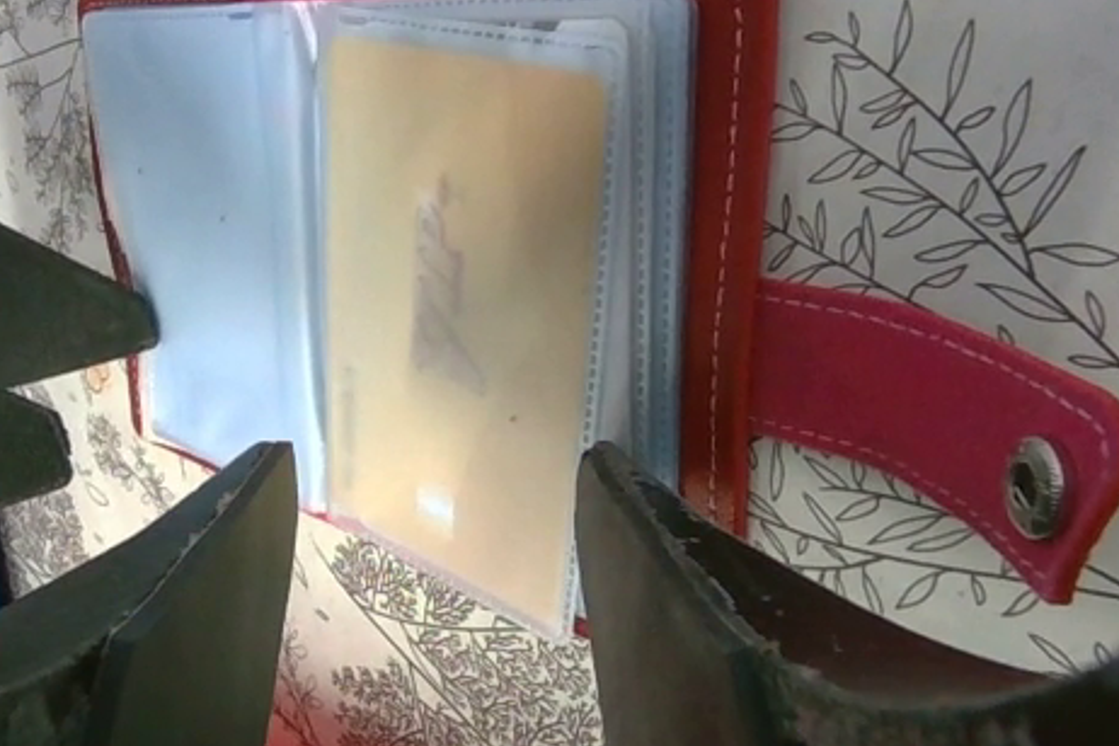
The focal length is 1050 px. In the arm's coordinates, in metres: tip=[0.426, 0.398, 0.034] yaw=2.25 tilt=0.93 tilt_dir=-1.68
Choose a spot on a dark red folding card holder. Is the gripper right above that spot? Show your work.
Dark red folding card holder: at (824, 369)
Spot straight below the gripper: (511, 430)
Offset right in the image: about 0.046 m
Offset up in the image: about 0.018 m
Image right, in the arm's axes = (cos(yaw), sin(yaw)) = (cos(2.25), sin(2.25)) = (-0.628, 0.778)
Image up, in the arm's axes = (-sin(yaw), cos(yaw)) = (-0.778, -0.628)
Move = offset right * image right + offset up * image up = 0.046 * (-0.628, 0.778) + 0.018 * (-0.778, -0.628) = (-0.043, 0.024) m
Target = tip + move = (0.426, 0.398) + (-0.043, 0.024) = (0.383, 0.422) m
Length of the move = sqrt((-0.043)^2 + 0.024^2) = 0.049 m
Lined up (within 0.02 m)? 0.049 >= 0.02, so no
